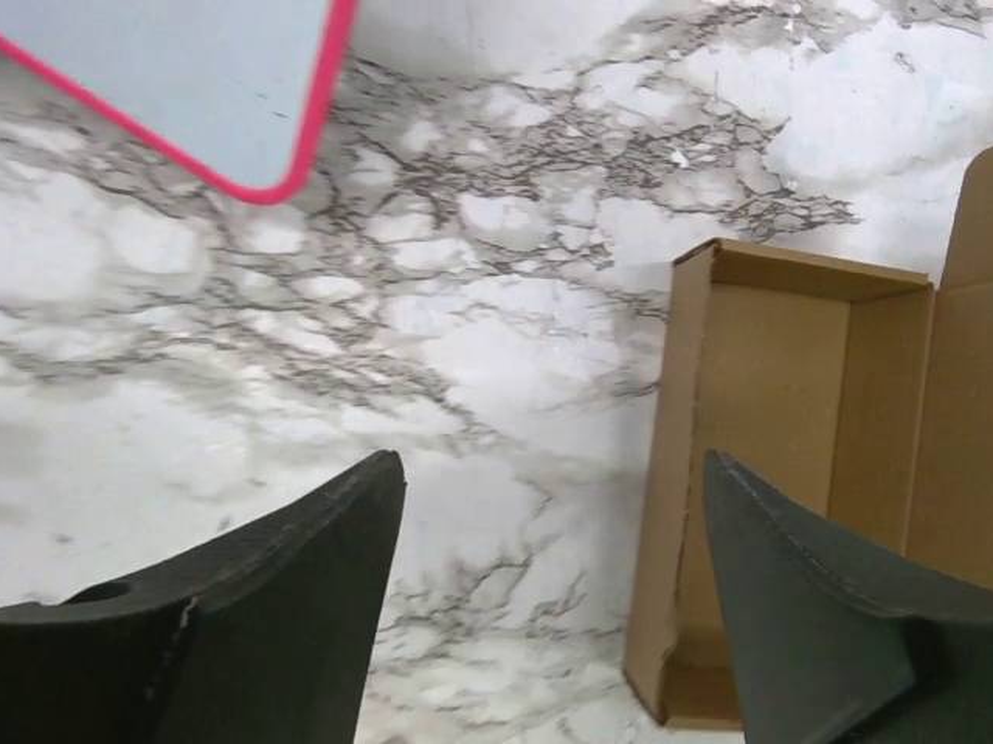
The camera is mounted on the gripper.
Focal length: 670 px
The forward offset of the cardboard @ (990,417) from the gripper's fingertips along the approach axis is 4.9 centimeters.
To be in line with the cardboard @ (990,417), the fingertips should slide 14.2 centimeters right.
